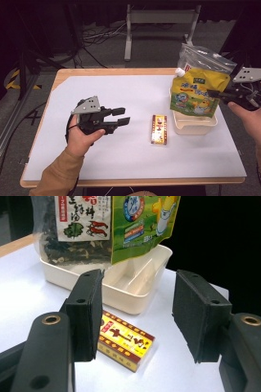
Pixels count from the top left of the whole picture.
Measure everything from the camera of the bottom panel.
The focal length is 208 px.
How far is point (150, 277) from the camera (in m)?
0.463
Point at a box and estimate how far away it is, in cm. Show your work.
Location: (125, 341)
Endpoints: (112, 358), (130, 324)
Apparent size = sqrt((130 - 112)**2 + (358 - 324)**2) = 38 px
Physical size ~ 6.0 cm
Distance from the camera = focal length * physical size / apparent size = 208 * 6.0 / 38 = 32.8 cm
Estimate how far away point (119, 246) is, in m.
0.276
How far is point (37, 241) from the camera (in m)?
0.381
